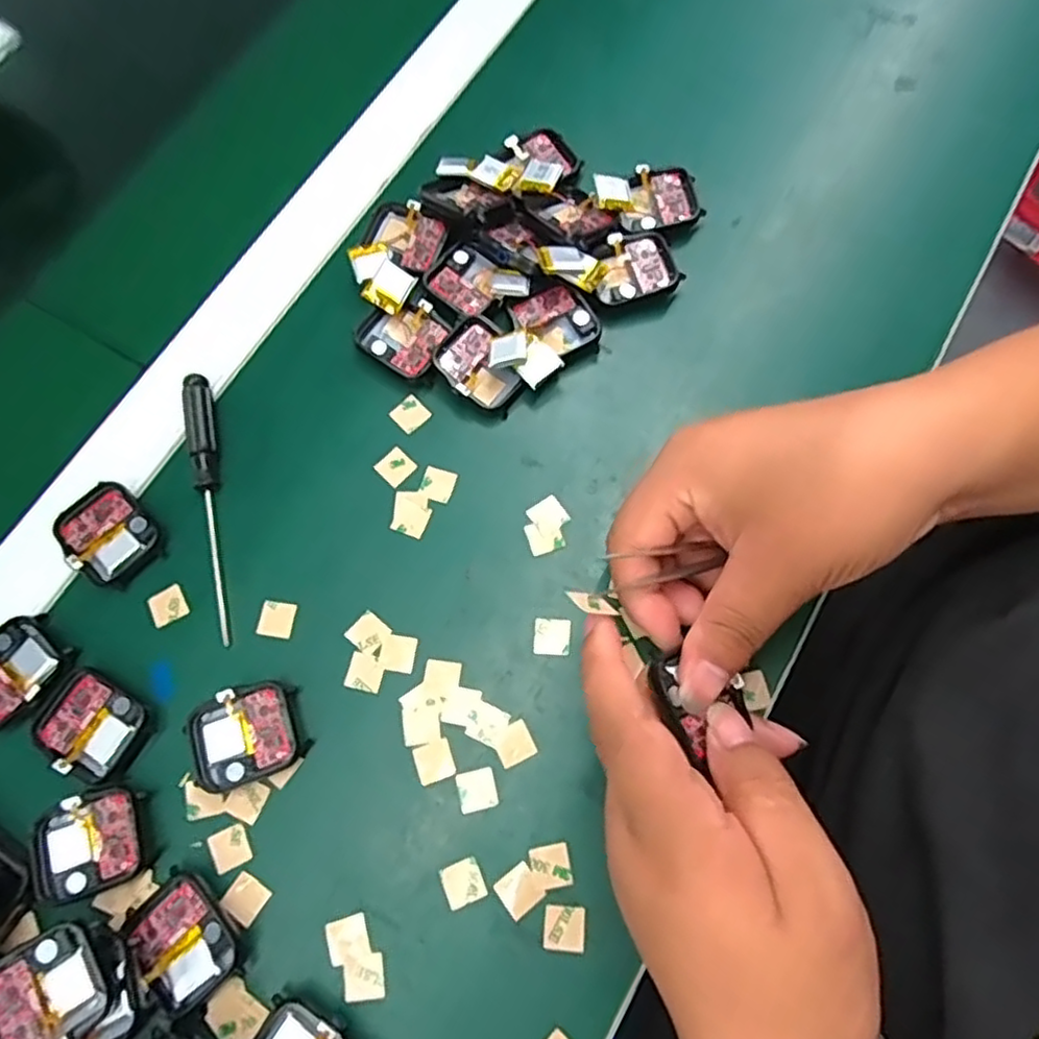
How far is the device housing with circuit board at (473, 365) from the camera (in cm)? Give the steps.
Edge pixels: (452, 334), (511, 401)
Real size ≈ 4.3 cm
Apparent size = √((511 − 452)² + (401 − 334)²) = 89 px
Focal length ≈ 700 px
Depth = focal length × real size ÷ apparent size = 700 × 4.3 ÷ 89 = 33.8 cm
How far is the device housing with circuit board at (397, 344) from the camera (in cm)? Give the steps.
Edge pixels: (366, 320), (432, 363)
Real size ≈ 3.9 cm
Apparent size = √((432 − 366)² + (363 − 320)²) = 79 px
Depth = focal length × real size ÷ apparent size = 700 × 3.9 ÷ 79 = 34.6 cm
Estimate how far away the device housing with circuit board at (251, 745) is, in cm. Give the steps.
Edge pixels: (188, 737), (300, 737)
Real size ≈ 4.7 cm
Apparent size = 300 − 188 = 112 px
Depth = focal length × real size ÷ apparent size = 700 × 4.7 ÷ 112 = 29.4 cm
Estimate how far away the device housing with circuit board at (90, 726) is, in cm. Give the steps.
Edge pixels: (122, 689), (58, 774)
Real size ≈ 4.5 cm
Apparent size = √((122 − 58)² + (774 − 689)²) = 106 px
Depth = focal length × real size ÷ apparent size = 700 × 4.5 ÷ 106 = 29.7 cm
